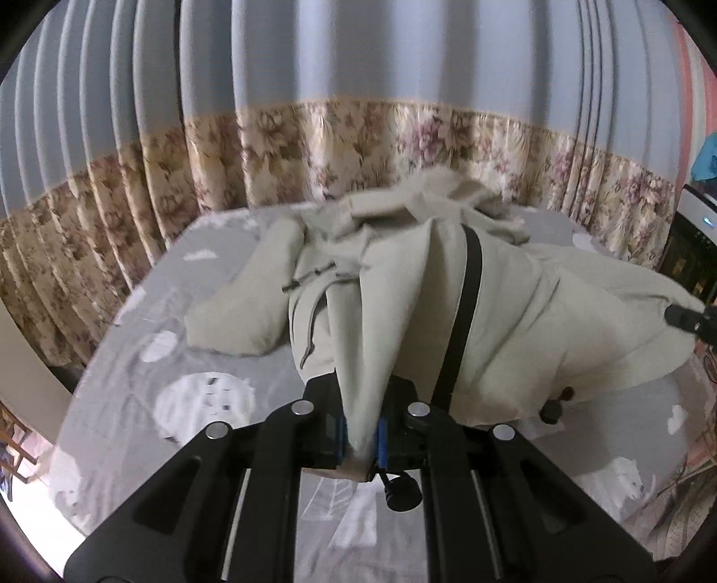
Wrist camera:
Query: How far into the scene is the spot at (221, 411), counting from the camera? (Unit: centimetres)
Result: Somewhere near 22.2 centimetres.
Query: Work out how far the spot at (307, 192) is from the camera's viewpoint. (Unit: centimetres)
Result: 69.8 centimetres from the camera.
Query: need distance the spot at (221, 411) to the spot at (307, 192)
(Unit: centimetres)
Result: It comes to 60.4 centimetres.
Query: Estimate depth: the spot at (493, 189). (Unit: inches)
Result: About 27.3 inches from the camera.
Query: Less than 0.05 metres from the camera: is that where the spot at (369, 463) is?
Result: No.
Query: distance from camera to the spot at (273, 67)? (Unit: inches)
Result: About 18.1 inches.
